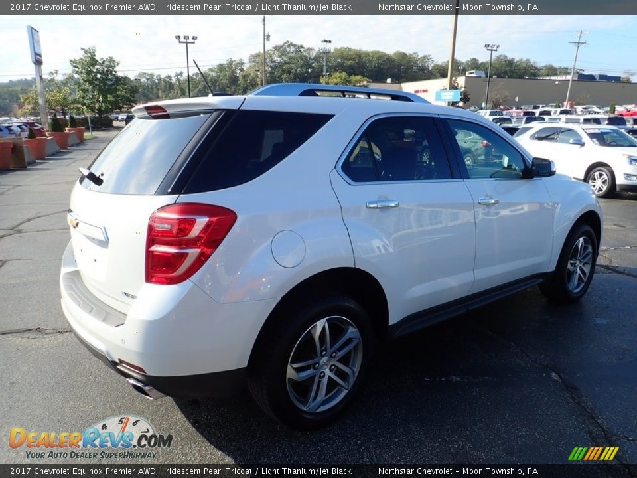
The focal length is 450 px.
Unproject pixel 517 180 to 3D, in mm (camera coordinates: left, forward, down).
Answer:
(-1646, 3729, -485)

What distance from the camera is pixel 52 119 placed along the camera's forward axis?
92.5 ft

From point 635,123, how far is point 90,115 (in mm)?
52003

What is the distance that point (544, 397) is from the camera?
9.75 feet

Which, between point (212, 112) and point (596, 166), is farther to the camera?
point (596, 166)

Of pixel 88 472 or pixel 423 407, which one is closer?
pixel 88 472

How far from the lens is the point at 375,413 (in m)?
2.81

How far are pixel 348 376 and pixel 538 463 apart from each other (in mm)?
1109

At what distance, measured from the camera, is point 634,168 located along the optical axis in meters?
10.5

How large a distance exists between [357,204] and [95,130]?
57.1 m

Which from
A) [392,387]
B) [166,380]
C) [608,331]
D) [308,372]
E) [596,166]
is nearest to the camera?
[166,380]

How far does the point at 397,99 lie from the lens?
3.42m

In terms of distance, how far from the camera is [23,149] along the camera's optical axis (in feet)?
55.0

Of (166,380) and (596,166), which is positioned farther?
(596,166)

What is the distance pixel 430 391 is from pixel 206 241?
73.9 inches

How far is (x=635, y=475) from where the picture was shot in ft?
7.62

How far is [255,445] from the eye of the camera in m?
2.53

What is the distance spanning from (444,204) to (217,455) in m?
2.07

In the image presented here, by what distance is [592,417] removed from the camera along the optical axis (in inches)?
109

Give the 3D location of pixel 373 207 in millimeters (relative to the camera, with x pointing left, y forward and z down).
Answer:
(-325, 2648, -185)

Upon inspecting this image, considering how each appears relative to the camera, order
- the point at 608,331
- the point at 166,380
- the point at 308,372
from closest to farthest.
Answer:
the point at 166,380, the point at 308,372, the point at 608,331

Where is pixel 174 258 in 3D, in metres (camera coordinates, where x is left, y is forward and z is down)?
(0.66, 2.07, 0.09)

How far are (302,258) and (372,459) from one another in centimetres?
115
